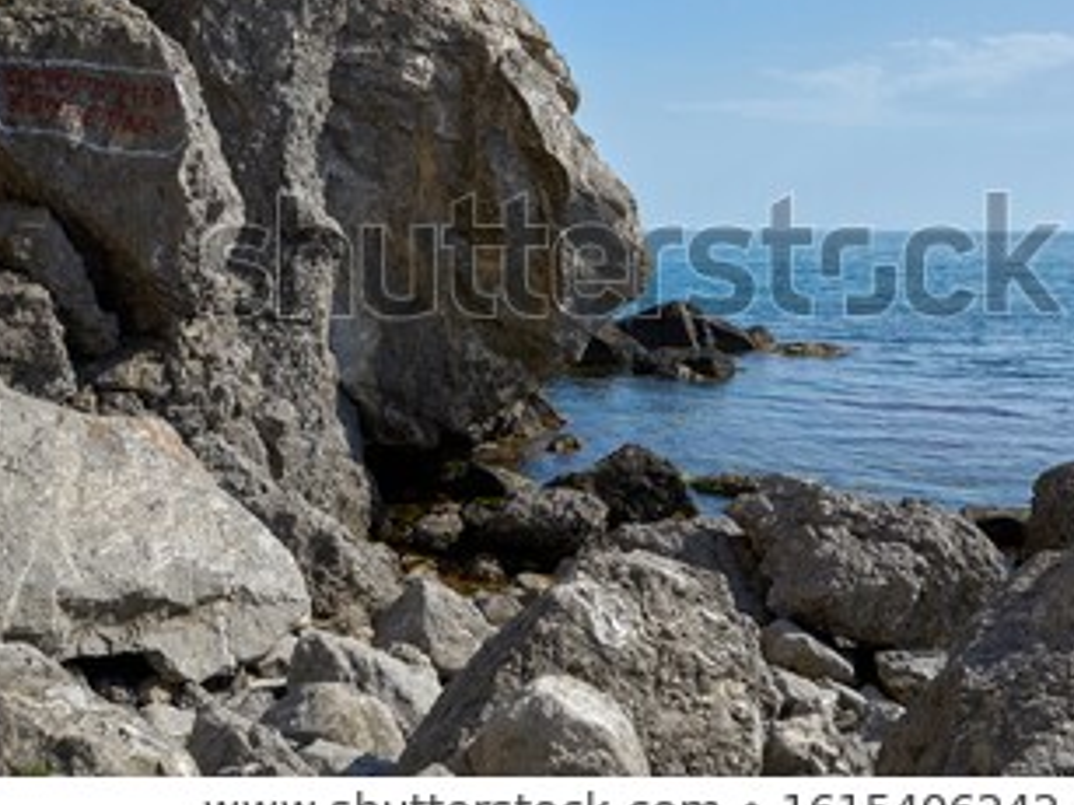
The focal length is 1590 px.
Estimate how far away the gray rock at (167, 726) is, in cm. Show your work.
Edge pixels: (139, 711), (194, 722)
True size ≈ 26.6 cm
Size in pixels = √((194 - 139)² + (722 - 711)²) = 56 px
Depth = focal length · true size / size in pixels = 1590 · 26.6 / 56 = 755.2 cm
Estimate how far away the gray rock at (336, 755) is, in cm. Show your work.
Edge pixels: (298, 748), (356, 764)
True size ≈ 23.9 cm
Size in pixels = √((356 - 298)² + (764 - 748)²) = 60 px
Depth = focal length · true size / size in pixels = 1590 · 23.9 / 60 = 633.4 cm
